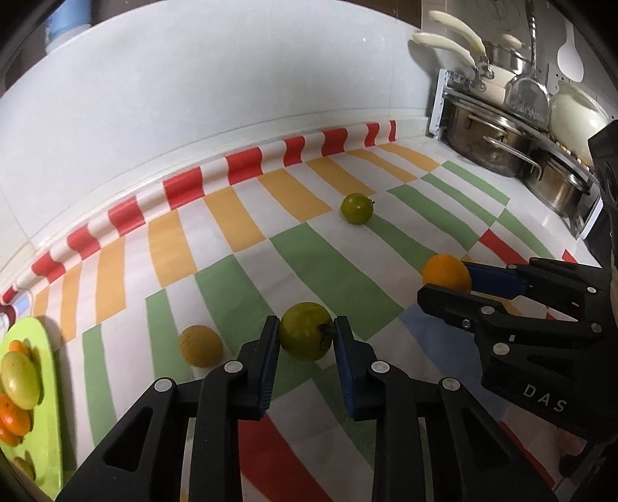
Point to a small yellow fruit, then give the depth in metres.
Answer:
(200, 345), 0.117 metres

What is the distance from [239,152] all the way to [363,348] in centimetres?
24.0

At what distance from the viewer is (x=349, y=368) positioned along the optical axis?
0.08 meters

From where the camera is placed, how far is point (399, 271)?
0.18 metres

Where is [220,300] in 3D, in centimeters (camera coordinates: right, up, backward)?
(-6.1, -2.7, -16.0)

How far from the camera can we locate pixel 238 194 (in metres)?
0.25

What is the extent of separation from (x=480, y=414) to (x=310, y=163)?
310 millimetres

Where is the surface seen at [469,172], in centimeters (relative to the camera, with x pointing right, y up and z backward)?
(24.3, 13.4, -27.5)

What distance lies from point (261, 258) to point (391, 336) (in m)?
0.11

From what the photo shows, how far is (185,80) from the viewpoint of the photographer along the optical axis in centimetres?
16.8

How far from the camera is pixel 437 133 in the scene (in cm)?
40.8

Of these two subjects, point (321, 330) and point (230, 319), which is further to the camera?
point (230, 319)

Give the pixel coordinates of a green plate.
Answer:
[50,386]

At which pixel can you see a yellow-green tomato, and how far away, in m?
[305, 338], 0.105 m

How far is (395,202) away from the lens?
0.786 ft

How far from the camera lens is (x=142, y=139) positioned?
18.3 centimetres

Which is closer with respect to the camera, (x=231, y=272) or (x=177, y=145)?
(x=231, y=272)

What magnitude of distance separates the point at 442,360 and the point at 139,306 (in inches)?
8.85

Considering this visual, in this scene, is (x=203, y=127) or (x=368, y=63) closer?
(x=203, y=127)

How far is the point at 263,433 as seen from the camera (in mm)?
102
